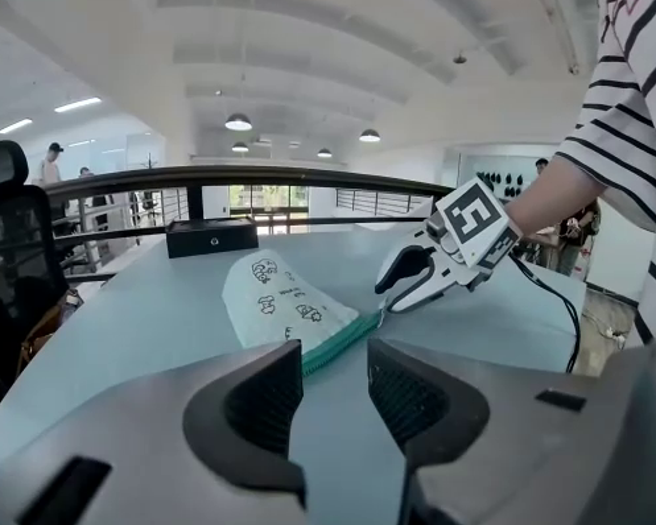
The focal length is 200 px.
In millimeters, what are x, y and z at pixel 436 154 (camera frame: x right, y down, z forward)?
(2935, -2900, 4522)

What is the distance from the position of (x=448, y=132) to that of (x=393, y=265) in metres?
5.777

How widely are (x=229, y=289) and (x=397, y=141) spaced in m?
6.346

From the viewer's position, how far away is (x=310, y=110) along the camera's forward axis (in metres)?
4.607

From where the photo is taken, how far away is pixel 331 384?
0.611 feet

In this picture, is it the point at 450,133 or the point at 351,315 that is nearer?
the point at 351,315

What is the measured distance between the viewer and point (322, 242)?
2.200 feet

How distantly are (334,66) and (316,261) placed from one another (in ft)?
16.597

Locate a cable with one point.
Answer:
(566, 302)

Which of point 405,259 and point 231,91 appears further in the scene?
point 231,91

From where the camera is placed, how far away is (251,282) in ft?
0.812

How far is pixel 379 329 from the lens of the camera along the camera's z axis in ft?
0.875

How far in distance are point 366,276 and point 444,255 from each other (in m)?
0.213

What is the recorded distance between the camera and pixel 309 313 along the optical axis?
0.773ft

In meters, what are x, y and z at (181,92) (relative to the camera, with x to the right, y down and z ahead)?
(-3.551, -3.889, 3.161)

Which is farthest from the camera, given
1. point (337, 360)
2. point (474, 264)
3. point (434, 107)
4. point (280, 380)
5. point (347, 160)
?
point (347, 160)

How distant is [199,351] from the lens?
0.208m

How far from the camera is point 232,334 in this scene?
24.3 cm

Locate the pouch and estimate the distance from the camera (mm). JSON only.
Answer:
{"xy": [273, 296], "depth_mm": 238}
